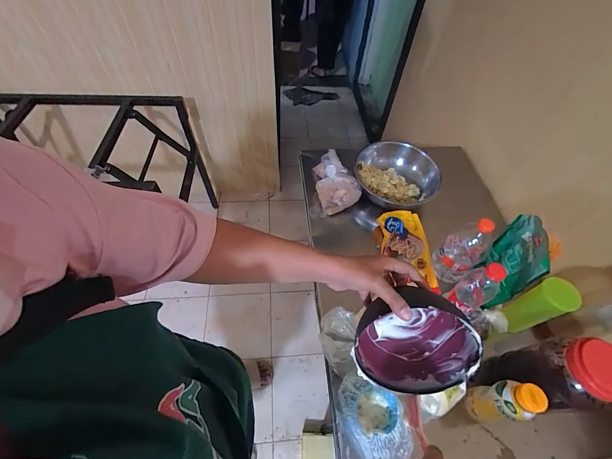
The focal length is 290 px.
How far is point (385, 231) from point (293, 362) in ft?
2.612

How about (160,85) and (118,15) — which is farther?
(160,85)

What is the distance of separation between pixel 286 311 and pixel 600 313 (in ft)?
3.569

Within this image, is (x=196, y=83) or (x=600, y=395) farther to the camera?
(x=196, y=83)

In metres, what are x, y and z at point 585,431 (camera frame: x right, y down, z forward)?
(0.553, 0.400, 0.566)

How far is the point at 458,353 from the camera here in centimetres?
42.0

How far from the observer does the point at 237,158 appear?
1.641 meters

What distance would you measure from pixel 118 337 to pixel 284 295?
125.2 cm

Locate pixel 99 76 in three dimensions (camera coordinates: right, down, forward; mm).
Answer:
(-844, -625, 1172)

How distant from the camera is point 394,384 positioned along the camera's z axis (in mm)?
432

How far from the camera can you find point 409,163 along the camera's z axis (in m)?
0.933

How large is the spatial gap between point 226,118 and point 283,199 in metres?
0.637

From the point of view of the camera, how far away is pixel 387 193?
914 mm

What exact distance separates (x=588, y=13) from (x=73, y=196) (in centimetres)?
189.4

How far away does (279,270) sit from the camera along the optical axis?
1.280 ft

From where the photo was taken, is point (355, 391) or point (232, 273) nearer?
point (232, 273)

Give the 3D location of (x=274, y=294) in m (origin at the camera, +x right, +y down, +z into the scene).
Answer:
(-0.157, 0.331, 1.450)

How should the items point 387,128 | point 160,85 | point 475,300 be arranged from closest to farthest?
point 475,300 < point 160,85 < point 387,128

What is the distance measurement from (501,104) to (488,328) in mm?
1461

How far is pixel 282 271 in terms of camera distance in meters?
0.391

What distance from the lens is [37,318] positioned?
0.184 meters

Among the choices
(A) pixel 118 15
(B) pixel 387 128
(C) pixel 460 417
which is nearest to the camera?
(C) pixel 460 417

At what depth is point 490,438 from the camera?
563 mm
